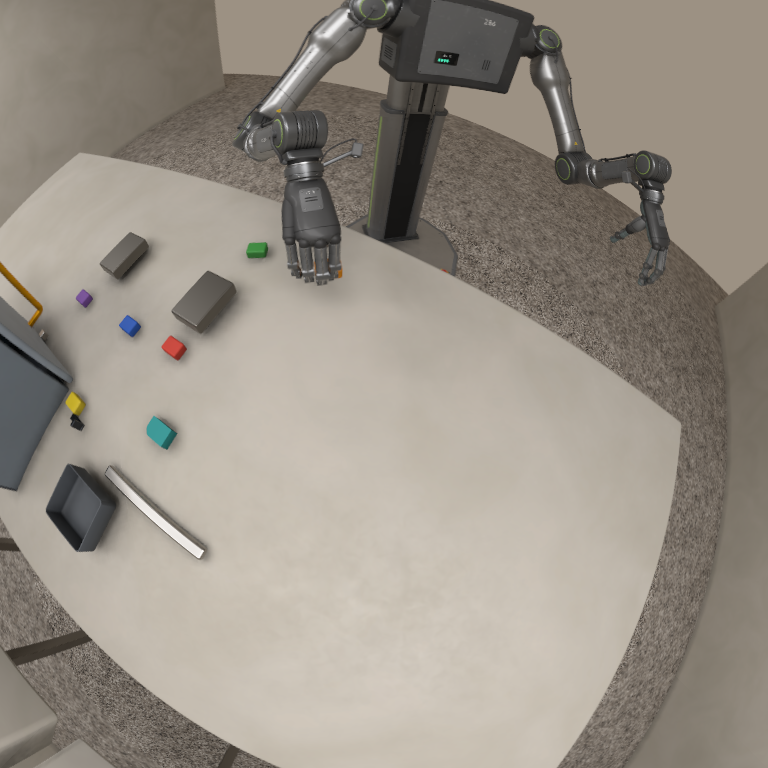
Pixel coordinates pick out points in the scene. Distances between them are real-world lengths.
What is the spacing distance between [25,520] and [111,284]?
664 millimetres

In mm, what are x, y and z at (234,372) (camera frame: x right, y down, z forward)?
(-305, -23, 649)

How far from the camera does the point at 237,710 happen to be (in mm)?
389

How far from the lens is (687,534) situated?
4.500 ft

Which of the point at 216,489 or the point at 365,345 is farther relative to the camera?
the point at 365,345

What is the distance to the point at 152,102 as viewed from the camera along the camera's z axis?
2124 millimetres

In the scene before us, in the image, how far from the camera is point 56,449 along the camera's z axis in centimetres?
52.1

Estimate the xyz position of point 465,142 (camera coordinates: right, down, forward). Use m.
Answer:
(0.752, -2.227, 2.529)

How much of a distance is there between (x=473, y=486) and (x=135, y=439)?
692 millimetres

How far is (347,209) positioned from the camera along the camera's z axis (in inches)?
76.69

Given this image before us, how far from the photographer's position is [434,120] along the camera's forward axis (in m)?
0.951

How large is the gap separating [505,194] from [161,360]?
8.447ft

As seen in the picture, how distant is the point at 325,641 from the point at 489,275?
190.5cm

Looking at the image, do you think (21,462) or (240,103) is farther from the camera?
(240,103)

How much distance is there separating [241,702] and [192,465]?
1.590ft

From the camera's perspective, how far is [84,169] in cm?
91.7

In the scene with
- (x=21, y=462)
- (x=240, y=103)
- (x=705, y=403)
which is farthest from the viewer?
(x=240, y=103)

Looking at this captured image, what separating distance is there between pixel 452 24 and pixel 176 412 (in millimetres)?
1117

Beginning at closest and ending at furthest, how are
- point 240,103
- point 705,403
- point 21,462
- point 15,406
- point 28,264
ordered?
point 15,406, point 21,462, point 28,264, point 705,403, point 240,103

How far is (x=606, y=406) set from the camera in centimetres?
72.1

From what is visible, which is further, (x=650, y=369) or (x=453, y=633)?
(x=650, y=369)

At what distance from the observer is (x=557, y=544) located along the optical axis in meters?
0.585

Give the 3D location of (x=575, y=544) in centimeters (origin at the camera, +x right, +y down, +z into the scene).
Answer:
(40.6, 34.0, 58.7)
